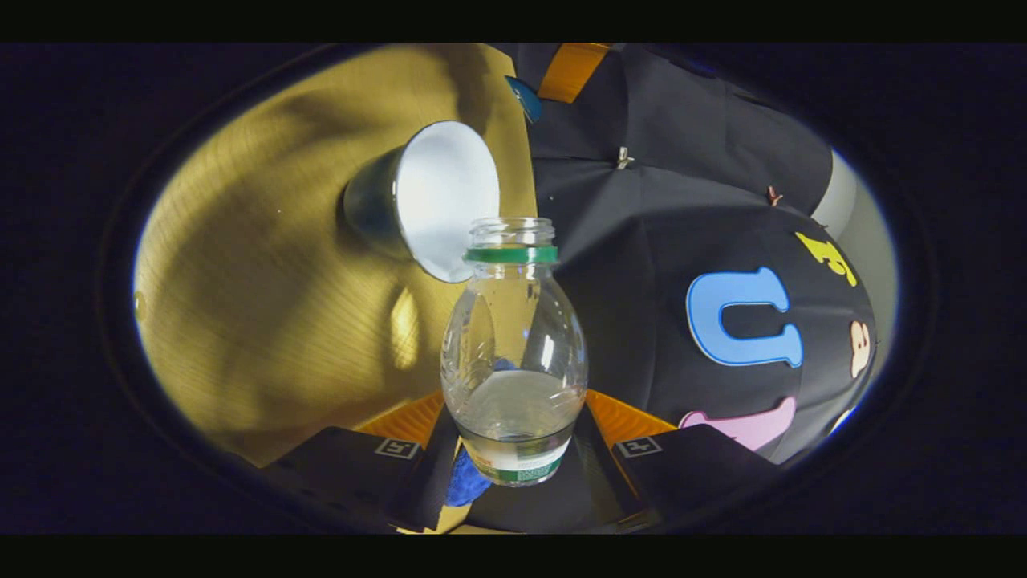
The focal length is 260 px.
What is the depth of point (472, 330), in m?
0.10
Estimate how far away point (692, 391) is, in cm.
43.8
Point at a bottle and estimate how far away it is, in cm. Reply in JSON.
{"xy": [515, 358], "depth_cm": 9.3}
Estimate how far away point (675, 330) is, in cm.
50.9
